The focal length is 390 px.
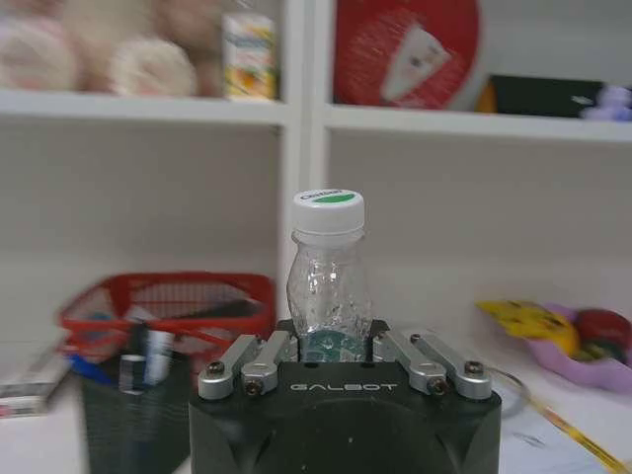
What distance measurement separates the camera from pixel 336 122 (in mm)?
332

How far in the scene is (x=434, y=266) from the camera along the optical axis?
2.032 feet

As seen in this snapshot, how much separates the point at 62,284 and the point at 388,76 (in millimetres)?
538

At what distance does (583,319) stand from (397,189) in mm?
346

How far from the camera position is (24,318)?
56.7 cm

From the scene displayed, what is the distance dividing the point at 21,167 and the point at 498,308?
28.07 inches

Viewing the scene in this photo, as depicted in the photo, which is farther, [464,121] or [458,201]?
[458,201]

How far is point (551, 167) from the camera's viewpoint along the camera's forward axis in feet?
1.975

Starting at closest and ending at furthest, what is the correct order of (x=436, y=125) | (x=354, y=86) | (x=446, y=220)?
(x=436, y=125) → (x=354, y=86) → (x=446, y=220)

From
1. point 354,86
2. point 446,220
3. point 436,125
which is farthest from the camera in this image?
point 446,220

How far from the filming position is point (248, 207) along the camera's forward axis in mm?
567

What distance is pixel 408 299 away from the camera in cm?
62.9

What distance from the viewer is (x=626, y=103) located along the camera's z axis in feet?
1.331

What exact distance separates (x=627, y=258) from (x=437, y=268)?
1.109ft

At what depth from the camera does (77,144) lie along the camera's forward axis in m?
0.522

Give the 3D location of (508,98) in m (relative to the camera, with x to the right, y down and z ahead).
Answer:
(0.242, -0.174, 0.470)

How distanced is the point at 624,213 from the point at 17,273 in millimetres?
950

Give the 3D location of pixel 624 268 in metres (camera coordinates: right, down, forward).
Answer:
(0.538, 0.049, 0.656)

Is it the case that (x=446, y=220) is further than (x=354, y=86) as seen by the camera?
Yes

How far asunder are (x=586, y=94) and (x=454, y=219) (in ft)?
0.757

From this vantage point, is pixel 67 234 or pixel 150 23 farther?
pixel 67 234

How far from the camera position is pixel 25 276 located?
0.554 metres

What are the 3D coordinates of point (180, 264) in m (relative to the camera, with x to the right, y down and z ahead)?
(-0.194, 0.036, 0.574)
